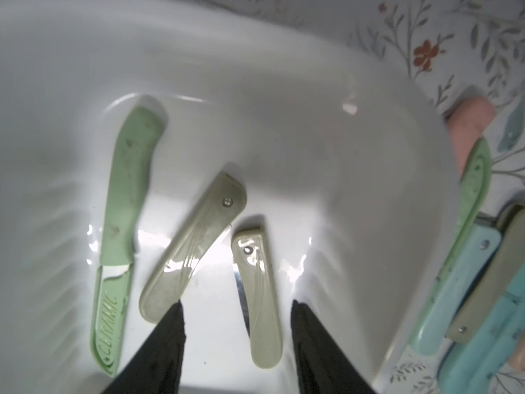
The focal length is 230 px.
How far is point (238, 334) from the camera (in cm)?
16.0
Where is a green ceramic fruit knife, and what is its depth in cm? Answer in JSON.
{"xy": [123, 183], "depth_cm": 12.2}
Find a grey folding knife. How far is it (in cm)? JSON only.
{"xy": [195, 247], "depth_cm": 14.0}
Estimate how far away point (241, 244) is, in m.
0.141
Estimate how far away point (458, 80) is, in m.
0.123
